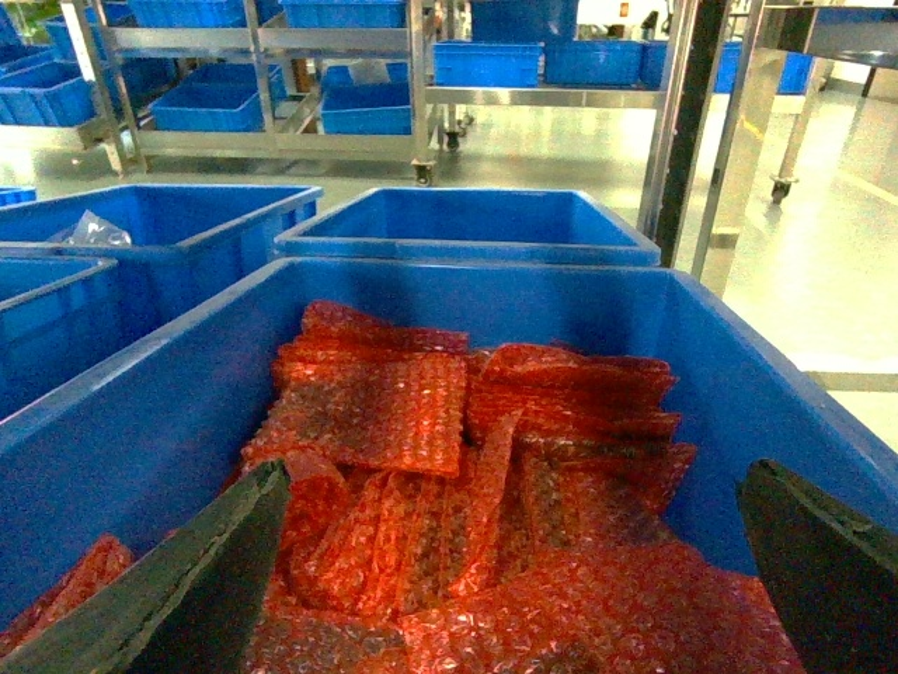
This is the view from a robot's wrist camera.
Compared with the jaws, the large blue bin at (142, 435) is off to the left.
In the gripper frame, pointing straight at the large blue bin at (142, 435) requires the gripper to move down.
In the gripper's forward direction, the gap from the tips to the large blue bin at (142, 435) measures 144 mm.
